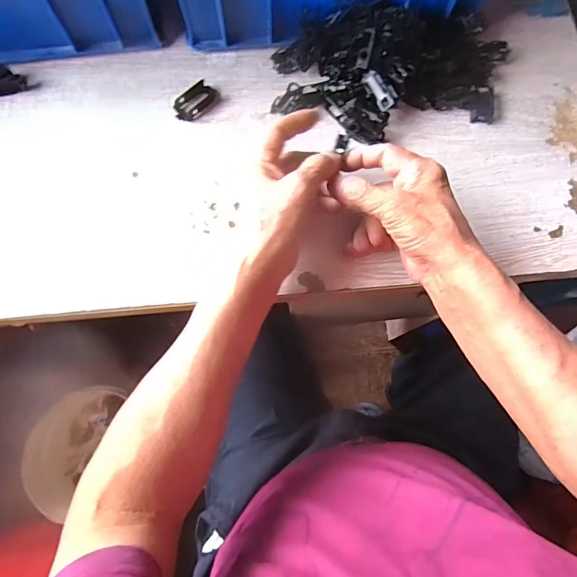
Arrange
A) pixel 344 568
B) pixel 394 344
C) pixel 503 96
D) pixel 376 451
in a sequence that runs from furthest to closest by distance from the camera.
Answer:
pixel 394 344 → pixel 503 96 → pixel 376 451 → pixel 344 568

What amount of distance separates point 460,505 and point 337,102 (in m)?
0.383

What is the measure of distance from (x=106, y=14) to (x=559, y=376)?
50.8 cm

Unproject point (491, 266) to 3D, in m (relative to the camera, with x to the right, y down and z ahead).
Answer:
(0.148, -0.016, 0.290)

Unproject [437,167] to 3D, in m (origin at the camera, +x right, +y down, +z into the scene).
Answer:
(0.121, -0.098, 0.322)

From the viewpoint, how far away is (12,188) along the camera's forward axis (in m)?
0.417

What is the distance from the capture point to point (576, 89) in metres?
0.447

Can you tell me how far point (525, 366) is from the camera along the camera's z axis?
0.283 m

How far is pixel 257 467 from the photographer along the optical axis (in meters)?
0.463

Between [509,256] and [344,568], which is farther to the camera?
[509,256]

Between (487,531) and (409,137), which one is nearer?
(487,531)

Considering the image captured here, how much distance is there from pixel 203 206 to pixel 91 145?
0.438 ft

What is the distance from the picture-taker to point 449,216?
0.298 metres

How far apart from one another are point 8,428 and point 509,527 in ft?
4.084

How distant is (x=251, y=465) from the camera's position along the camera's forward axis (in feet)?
1.553

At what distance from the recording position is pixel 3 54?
419mm

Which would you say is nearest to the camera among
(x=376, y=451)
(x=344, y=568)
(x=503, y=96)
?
(x=344, y=568)

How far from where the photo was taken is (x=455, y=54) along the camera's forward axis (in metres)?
0.422

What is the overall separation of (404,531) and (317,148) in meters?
0.341

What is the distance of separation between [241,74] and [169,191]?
157 millimetres

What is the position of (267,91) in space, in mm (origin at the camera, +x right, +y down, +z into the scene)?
(-22, -214, 432)

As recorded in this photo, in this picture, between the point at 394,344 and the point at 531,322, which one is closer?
the point at 531,322

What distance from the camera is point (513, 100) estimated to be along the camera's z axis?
0.442m
